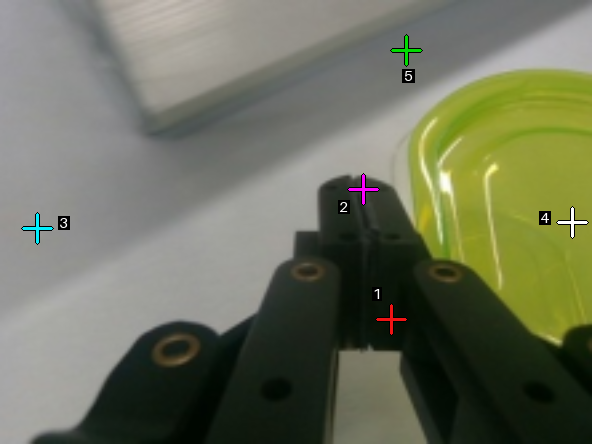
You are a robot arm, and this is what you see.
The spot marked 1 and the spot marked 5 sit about 165 millimeters from each other.
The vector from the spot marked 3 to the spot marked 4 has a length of 209 millimeters.
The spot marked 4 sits 156 millimeters from the camera.
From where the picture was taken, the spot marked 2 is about 111 millimeters away.
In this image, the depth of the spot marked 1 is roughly 83 millimeters.
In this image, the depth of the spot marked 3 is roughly 155 millimeters.
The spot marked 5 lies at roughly 202 millimeters from the camera.
